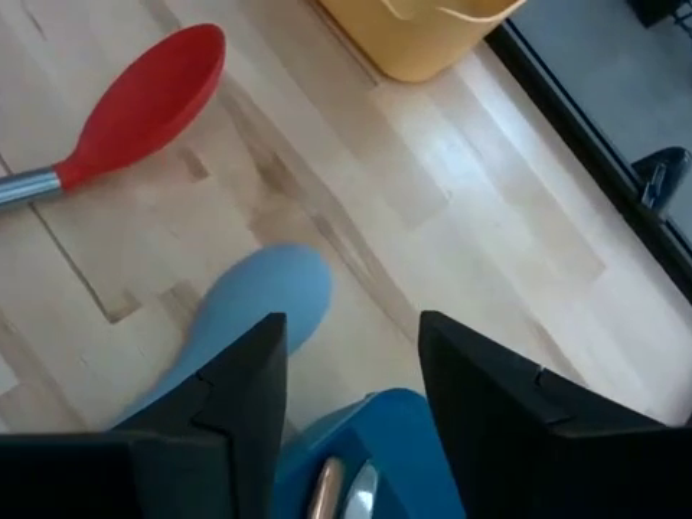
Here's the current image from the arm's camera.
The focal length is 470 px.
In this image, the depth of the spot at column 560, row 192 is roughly 15 inches.
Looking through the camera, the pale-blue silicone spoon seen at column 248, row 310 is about 9 inches away.
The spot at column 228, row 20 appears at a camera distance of 12 inches.
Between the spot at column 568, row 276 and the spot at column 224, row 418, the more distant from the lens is the spot at column 568, row 276.
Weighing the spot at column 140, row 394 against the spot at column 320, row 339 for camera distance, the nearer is the spot at column 140, row 394.
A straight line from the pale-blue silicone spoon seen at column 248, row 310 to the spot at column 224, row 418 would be 7 inches long.
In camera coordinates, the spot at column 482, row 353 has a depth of 3 inches.
